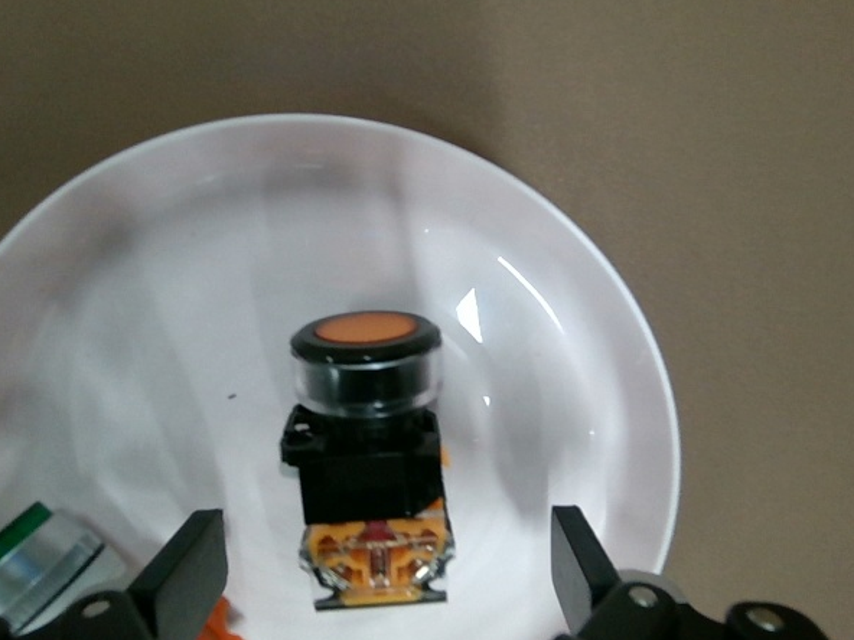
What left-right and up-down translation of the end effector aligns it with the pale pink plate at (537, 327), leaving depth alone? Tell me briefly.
You'd go 4.0 centimeters to the right and 5.8 centimeters up.
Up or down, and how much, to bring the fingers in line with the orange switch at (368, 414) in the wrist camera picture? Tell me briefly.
4.3 centimeters up relative to the gripper axis.
